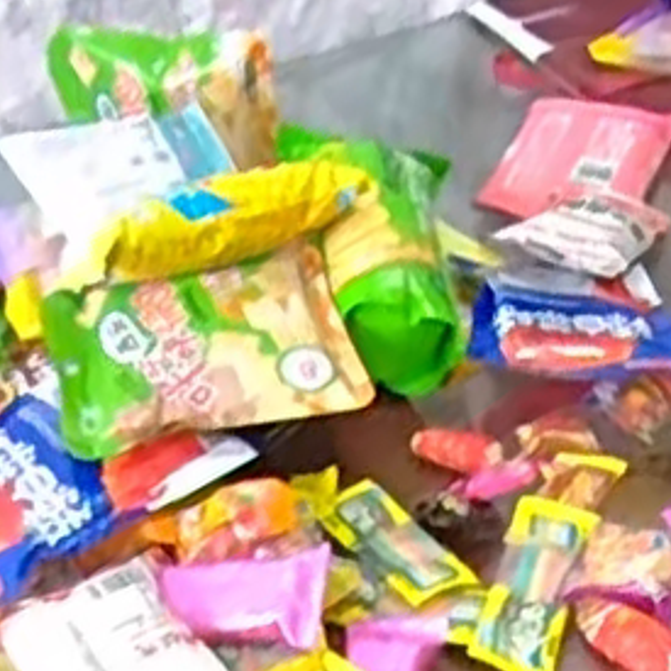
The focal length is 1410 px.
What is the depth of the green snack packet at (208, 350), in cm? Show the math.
Opposite edges: (57, 388), (348, 330)
Actual span ≈ 14.9 cm
Span in the image = sqrt((348 - 57)^2 + (388 - 330)^2) = 297 px
Distance = focal length * actual span / span in the image = 1410 * 14.9 / 297 = 70.7 cm
